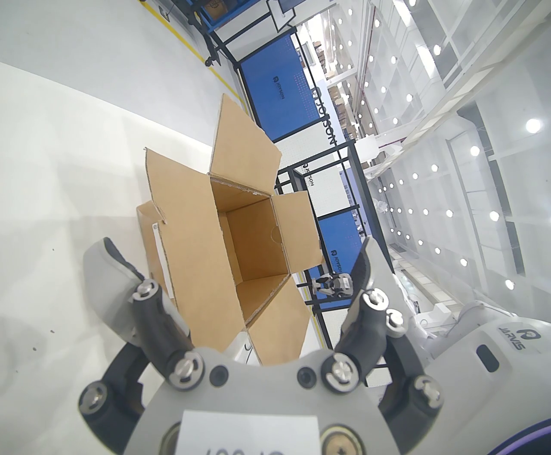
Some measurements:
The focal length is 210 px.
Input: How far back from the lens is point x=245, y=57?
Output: Roughly 316 centimetres from the viewpoint.
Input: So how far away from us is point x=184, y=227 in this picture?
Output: The depth is 22 centimetres.
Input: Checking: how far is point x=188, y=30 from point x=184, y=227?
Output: Somewhere around 311 centimetres.
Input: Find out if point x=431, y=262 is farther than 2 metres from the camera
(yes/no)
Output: Yes.
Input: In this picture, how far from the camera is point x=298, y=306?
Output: Depth: 51 centimetres.
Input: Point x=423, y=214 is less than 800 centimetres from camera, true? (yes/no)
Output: Yes.
